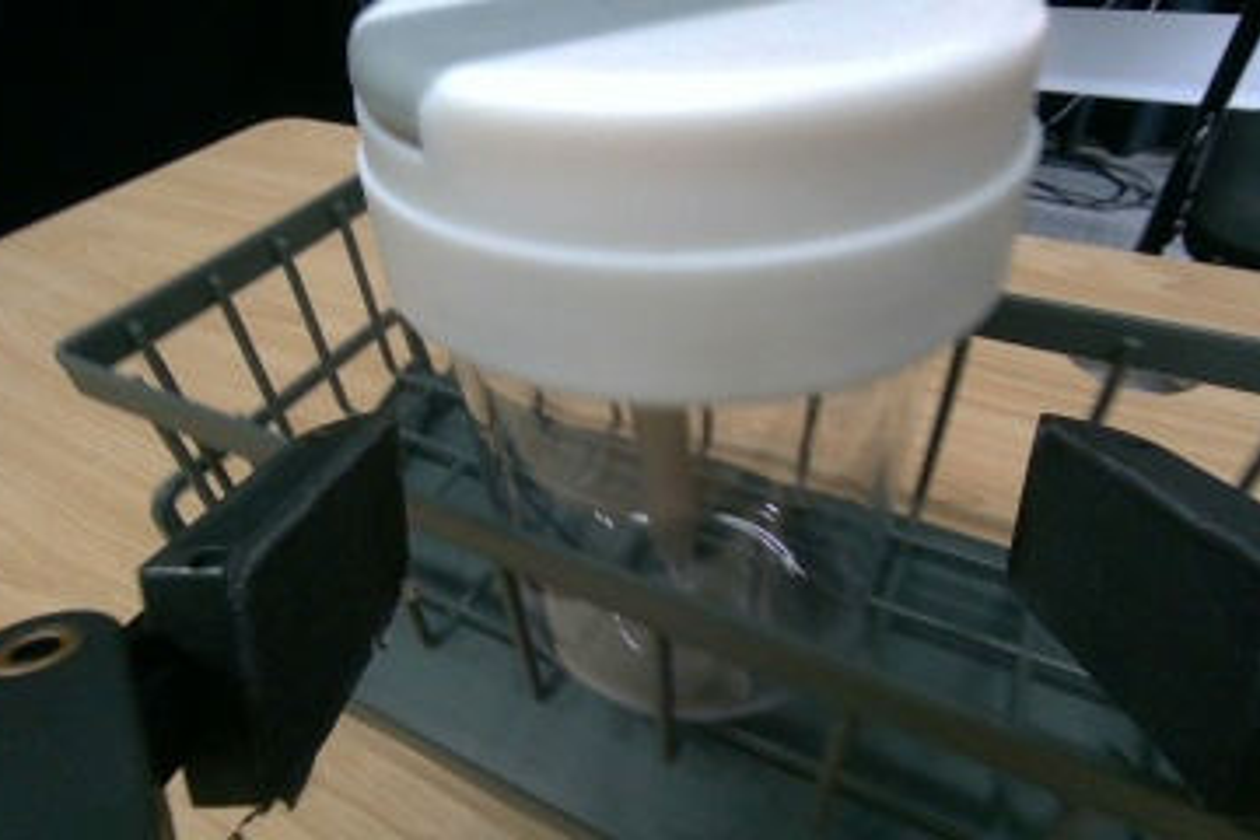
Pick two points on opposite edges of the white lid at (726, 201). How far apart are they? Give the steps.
Actual size ≈ 6.9 cm
Edge pixels: (369, 201), (1016, 201)
Size in pixels = 1016 − 369 = 647 px
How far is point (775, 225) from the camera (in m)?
0.067
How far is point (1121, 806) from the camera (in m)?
0.069
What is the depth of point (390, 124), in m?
0.077
